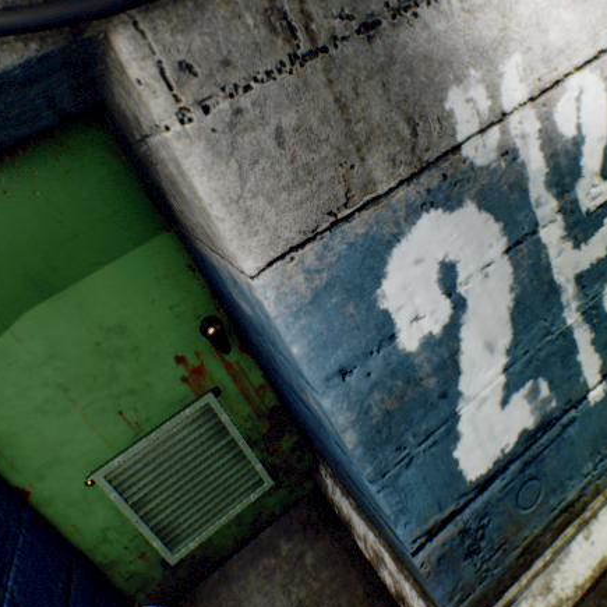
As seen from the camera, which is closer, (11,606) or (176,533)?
(11,606)

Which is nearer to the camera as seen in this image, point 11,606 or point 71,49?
point 71,49

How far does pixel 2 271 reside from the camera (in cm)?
165

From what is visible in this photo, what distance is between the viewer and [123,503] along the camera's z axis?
6.77 feet

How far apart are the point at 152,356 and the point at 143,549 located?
932mm

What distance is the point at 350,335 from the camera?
3.52ft

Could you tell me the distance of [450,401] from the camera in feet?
4.15

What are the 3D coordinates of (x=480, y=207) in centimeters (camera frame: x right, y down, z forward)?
(46, -25, 113)

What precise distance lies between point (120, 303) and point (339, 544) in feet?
4.89

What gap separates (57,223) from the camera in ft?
5.48

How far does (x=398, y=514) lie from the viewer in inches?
51.0

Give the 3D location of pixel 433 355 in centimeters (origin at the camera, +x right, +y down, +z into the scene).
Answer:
(34, 13, 120)

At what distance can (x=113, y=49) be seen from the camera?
762 mm

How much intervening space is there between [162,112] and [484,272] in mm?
893

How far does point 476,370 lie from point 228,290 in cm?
84

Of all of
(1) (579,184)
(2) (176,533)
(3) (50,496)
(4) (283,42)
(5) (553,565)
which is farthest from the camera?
(2) (176,533)

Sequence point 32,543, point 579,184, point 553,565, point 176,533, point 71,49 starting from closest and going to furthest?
point 71,49 → point 579,184 → point 553,565 → point 32,543 → point 176,533

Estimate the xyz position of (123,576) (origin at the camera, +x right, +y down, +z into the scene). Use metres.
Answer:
(-0.82, 1.23, 2.20)

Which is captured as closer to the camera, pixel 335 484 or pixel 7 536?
pixel 7 536

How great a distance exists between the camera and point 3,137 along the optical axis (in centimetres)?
124

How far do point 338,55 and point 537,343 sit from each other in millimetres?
1016

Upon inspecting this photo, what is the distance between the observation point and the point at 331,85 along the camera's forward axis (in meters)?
0.89

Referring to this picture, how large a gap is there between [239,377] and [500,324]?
4.15ft
